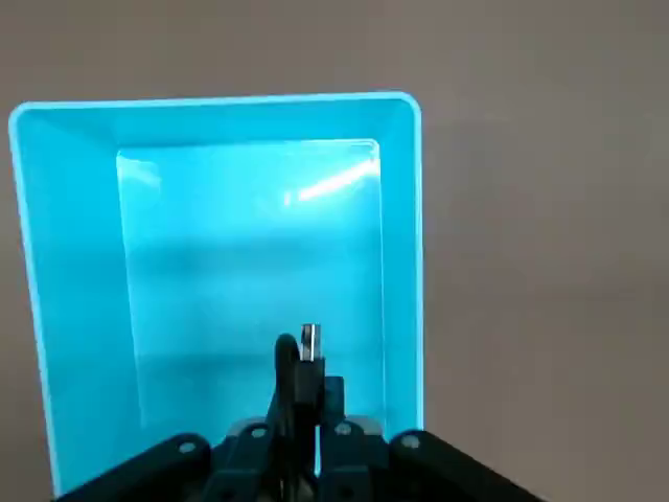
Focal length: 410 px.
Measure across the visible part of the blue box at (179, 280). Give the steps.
True size ≈ 24.4 cm
Edge pixels: (30, 300), (421, 250)
Size in pixels = √((421 − 30)² + (300 − 250)²) = 394 px
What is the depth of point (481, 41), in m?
0.32
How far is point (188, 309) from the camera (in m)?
0.34
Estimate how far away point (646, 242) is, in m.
0.35
